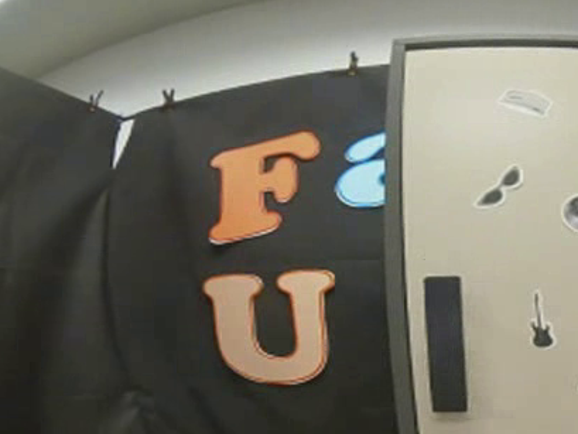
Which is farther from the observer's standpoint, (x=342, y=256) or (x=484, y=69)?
(x=342, y=256)

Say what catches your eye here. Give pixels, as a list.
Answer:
- dark vertical handle [445,344]

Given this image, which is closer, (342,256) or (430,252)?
(430,252)

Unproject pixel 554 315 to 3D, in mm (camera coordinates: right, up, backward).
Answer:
(243, -101, -355)

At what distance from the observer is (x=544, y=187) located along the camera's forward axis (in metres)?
0.395

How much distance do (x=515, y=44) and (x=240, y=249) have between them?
0.735 meters

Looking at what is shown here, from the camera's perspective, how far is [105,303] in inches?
38.95

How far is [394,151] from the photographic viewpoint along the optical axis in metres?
0.469

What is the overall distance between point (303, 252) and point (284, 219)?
0.095 metres

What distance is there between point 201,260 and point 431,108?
2.345 feet

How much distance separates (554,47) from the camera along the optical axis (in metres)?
0.448

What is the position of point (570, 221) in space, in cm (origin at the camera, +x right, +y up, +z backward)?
(26.7, 0.4, -37.5)

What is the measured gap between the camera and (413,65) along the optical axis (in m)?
0.503

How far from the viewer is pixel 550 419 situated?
32.9cm

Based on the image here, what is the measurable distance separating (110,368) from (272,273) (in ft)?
1.507

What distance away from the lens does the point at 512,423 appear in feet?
1.126

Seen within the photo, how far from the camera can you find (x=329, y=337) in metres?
0.915
